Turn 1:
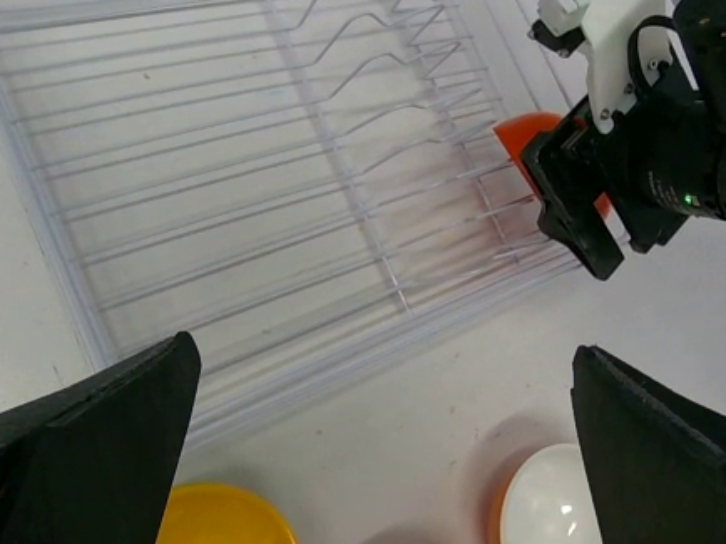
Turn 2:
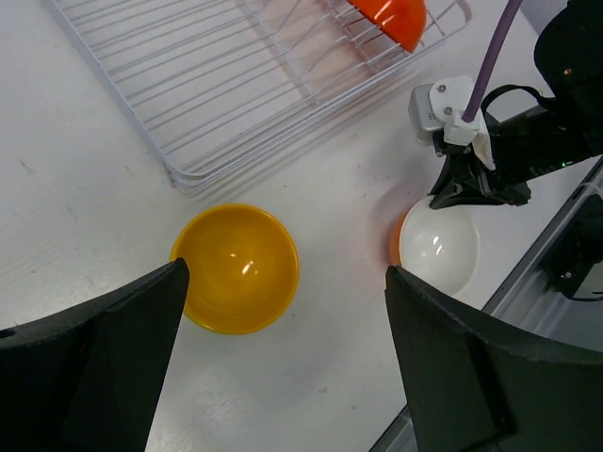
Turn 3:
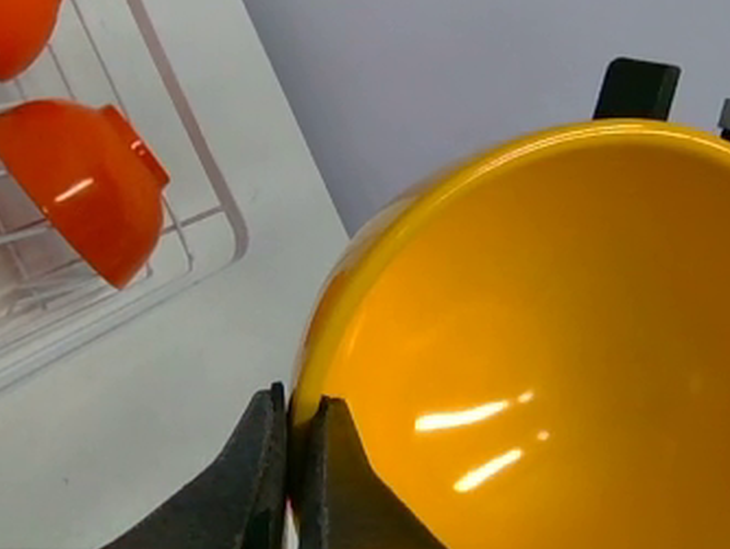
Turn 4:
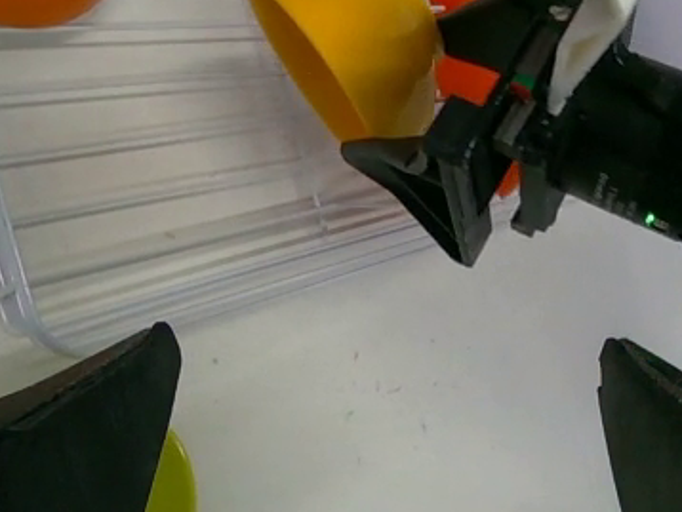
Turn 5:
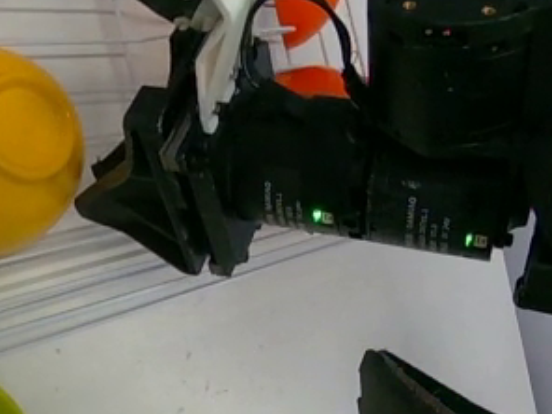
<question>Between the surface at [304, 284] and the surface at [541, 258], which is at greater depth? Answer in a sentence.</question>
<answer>The surface at [304, 284] is the farther one.</answer>
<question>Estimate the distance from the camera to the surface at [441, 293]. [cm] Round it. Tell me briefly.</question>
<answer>Close to 76 centimetres.</answer>
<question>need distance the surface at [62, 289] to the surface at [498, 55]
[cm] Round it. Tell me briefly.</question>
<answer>About 30 centimetres, straight-line.</answer>
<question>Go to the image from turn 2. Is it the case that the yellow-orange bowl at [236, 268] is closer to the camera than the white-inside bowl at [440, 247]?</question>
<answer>Yes</answer>
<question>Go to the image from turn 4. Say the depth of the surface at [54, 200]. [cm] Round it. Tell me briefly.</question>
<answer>Depth: 39 centimetres.</answer>
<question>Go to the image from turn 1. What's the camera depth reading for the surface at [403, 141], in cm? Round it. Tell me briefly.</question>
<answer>53 centimetres or so.</answer>
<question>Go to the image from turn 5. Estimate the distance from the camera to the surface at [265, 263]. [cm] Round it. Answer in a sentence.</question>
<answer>The camera is 57 centimetres from the surface at [265, 263].</answer>
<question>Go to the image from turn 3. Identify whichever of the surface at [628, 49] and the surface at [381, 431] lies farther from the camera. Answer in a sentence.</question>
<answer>The farther one is the surface at [628, 49].</answer>
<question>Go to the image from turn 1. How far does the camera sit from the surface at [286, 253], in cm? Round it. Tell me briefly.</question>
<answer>47 centimetres, roughly.</answer>
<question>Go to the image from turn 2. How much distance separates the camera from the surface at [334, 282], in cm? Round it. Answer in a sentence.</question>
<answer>The surface at [334, 282] sits about 42 centimetres away.</answer>
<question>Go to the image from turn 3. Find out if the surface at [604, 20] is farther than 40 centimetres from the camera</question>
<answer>Yes</answer>
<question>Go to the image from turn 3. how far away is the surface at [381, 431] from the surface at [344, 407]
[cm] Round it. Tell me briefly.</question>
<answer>Somewhere around 4 centimetres.</answer>
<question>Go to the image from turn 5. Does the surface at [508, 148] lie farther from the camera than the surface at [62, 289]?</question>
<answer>No</answer>
